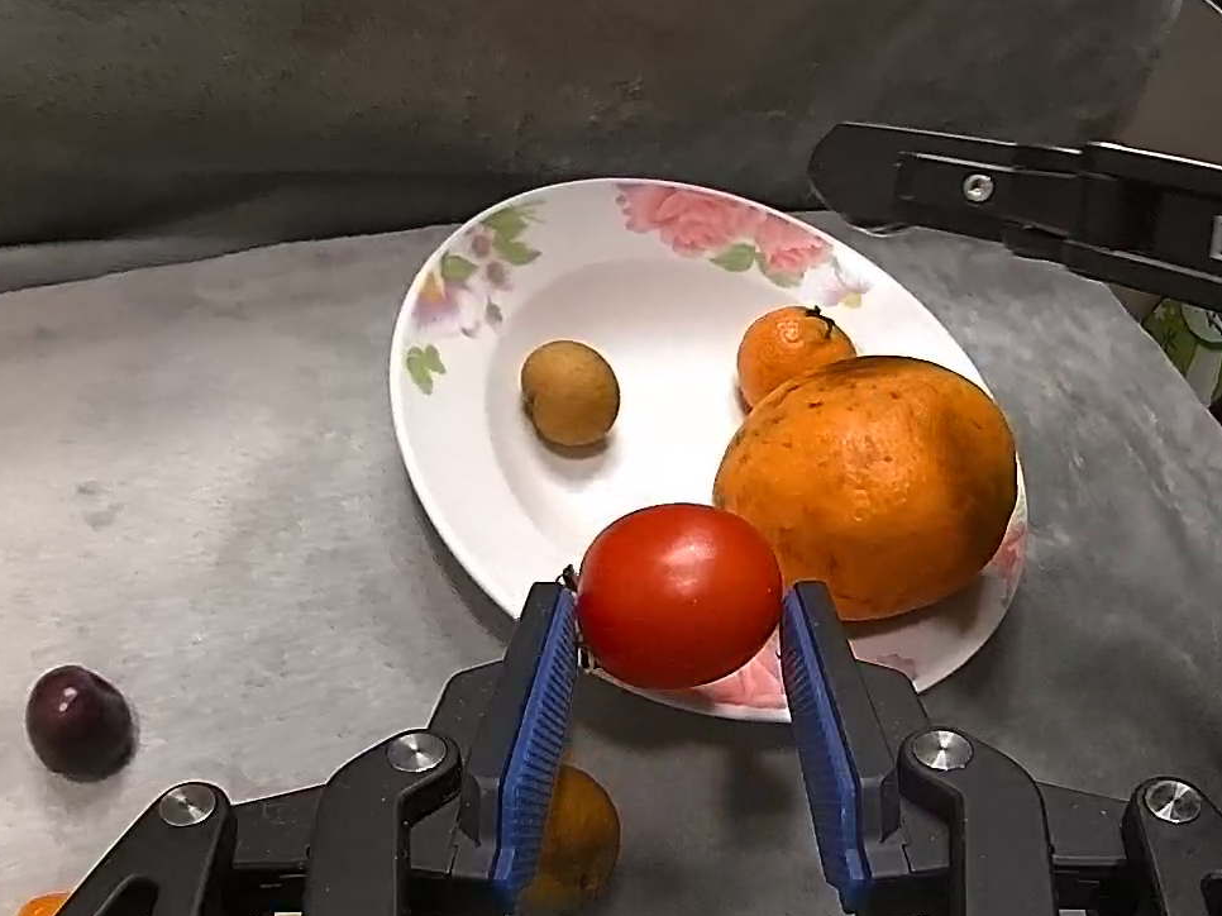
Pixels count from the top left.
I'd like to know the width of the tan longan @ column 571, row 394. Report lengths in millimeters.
26 millimeters.
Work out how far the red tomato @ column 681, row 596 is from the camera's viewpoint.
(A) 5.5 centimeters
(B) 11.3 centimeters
B
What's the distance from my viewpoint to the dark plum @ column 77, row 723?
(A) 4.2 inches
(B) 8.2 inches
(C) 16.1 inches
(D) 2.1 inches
A
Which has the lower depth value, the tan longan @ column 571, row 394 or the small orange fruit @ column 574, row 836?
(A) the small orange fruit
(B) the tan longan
A
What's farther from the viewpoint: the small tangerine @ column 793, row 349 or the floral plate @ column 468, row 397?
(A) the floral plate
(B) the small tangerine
B
